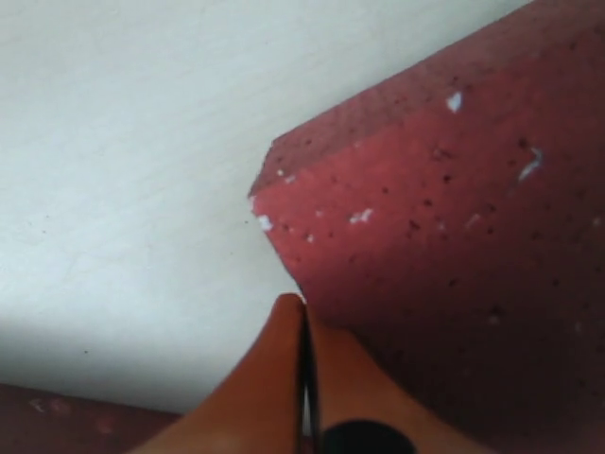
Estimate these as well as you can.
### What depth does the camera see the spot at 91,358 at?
~6.3 inches.

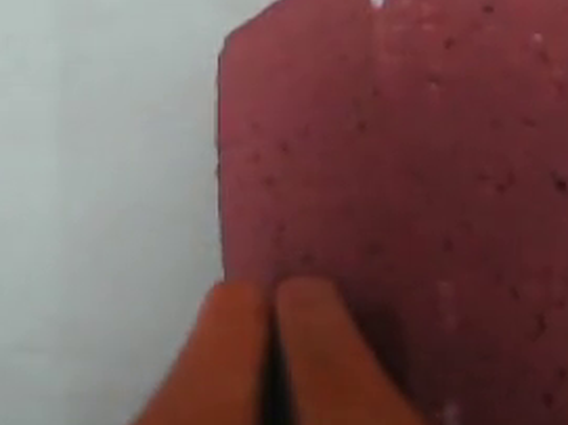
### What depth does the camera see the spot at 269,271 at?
~5.9 inches.

